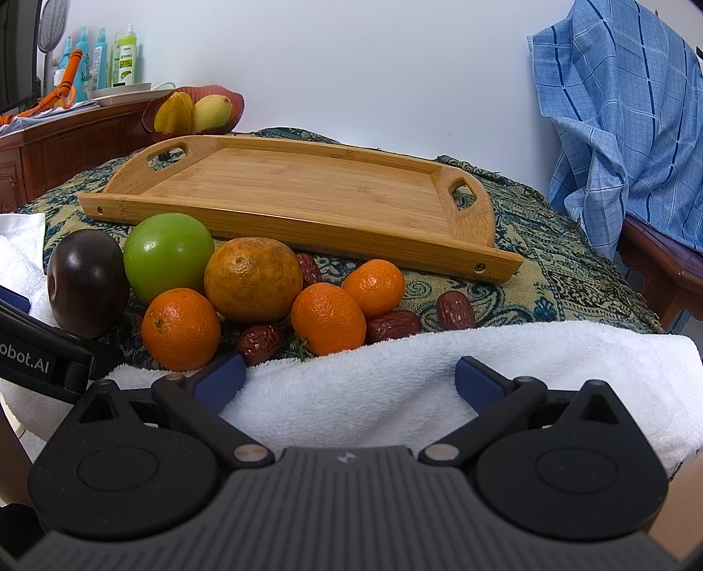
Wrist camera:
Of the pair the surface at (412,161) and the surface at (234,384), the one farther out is the surface at (412,161).
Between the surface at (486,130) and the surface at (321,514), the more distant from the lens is the surface at (486,130).
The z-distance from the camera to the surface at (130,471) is 1.7 inches.
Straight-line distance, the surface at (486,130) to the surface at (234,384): 31.0 inches.
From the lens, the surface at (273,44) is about 25.1 inches away.
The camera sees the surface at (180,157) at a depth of 15.7 inches.
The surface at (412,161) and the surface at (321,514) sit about 17.1 inches from each other.
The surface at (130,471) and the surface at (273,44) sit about 34.1 inches from each other.
